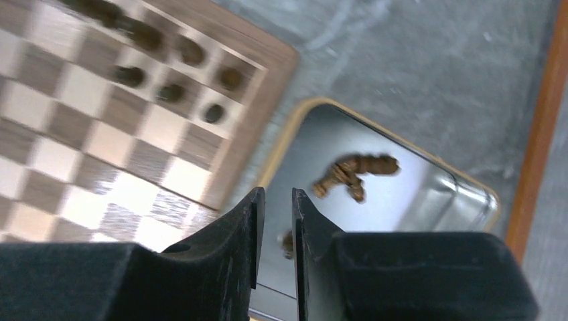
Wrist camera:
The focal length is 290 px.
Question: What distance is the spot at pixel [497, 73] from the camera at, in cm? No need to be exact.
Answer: 27 centimetres.

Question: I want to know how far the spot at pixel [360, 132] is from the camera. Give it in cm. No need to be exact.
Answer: 26 centimetres.

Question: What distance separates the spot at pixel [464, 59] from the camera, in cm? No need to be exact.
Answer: 26 centimetres.

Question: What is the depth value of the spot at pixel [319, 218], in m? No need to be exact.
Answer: 0.10 metres.

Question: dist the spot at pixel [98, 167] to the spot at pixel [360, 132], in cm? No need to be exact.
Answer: 22 centimetres.

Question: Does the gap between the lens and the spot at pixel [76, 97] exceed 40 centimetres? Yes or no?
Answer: No.

